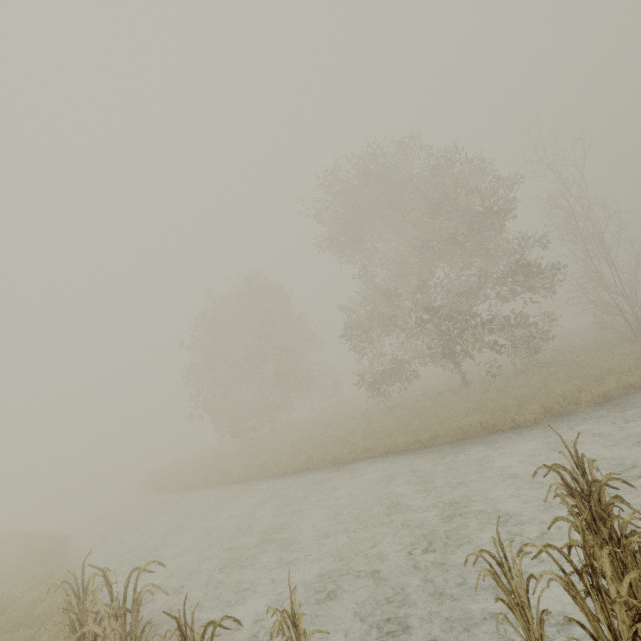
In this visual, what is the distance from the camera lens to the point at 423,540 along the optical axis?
6.65m

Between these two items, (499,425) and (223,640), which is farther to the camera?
(499,425)

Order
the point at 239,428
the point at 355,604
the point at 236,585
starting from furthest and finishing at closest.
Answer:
1. the point at 239,428
2. the point at 236,585
3. the point at 355,604

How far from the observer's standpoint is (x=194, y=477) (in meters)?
20.7

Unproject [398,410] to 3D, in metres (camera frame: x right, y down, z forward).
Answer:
(4.99, 5.76, 20.59)

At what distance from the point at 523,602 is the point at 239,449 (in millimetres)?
26813

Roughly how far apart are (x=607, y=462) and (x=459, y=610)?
17.4 feet

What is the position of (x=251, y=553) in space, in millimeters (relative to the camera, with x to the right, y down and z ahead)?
(-1846, 6267, 8625)

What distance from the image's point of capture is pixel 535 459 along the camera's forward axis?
8.54 meters

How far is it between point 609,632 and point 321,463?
43.1 ft

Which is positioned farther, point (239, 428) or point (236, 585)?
point (239, 428)

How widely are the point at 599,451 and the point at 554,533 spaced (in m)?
3.59

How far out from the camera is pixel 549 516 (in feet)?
20.0

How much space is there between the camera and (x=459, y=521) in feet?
22.7

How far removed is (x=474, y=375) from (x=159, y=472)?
29343 mm

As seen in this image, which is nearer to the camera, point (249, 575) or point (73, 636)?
point (73, 636)

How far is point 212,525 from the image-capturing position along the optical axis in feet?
39.1

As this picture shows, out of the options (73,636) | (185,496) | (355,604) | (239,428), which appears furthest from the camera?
(239,428)

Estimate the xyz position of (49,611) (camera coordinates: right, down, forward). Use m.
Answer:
(-6.52, 7.00, 7.71)

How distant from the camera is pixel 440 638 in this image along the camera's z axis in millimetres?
4273

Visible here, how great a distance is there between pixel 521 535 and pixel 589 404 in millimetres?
7723

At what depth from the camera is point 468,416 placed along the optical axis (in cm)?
1319

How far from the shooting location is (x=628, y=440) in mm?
7910
